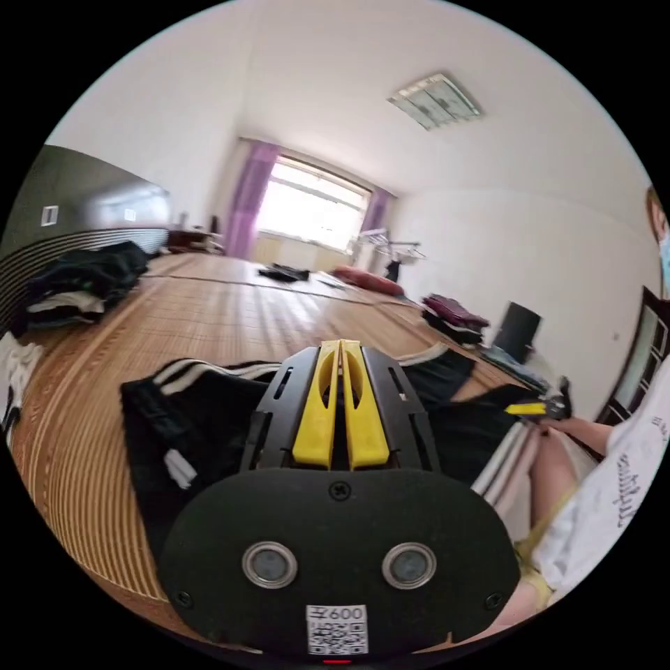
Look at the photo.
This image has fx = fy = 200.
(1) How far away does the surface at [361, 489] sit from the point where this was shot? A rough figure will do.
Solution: 5cm
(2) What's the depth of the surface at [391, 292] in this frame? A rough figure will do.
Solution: 229cm
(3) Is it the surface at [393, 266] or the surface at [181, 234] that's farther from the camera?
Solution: the surface at [393, 266]
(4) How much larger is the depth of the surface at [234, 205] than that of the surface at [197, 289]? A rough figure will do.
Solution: 281cm
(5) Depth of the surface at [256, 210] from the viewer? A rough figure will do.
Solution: 393cm
